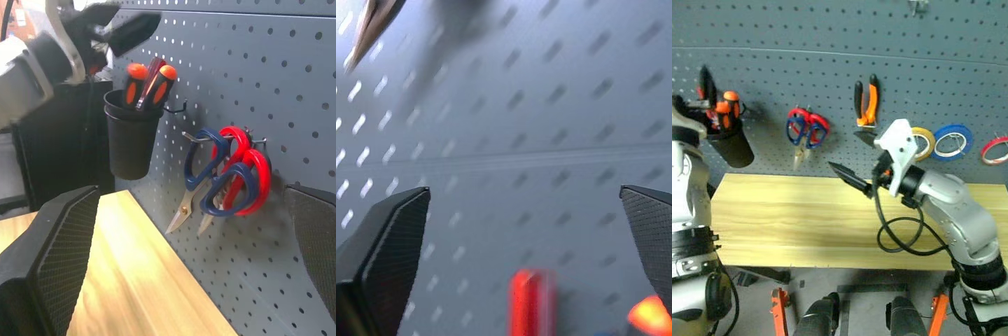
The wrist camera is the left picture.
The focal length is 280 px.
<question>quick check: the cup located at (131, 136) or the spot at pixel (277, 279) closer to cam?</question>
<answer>That's the spot at pixel (277, 279).</answer>
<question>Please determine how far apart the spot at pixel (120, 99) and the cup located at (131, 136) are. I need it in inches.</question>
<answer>The distance is about 2.1 in.</answer>
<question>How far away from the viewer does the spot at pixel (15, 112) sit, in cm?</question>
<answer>It's roughly 24.8 cm from the lens.</answer>
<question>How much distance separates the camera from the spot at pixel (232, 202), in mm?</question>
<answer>I'd say 290 mm.</answer>
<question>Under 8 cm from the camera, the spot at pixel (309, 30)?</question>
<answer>No</answer>
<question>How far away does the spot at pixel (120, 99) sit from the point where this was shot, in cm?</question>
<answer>Estimated at 36.4 cm.</answer>
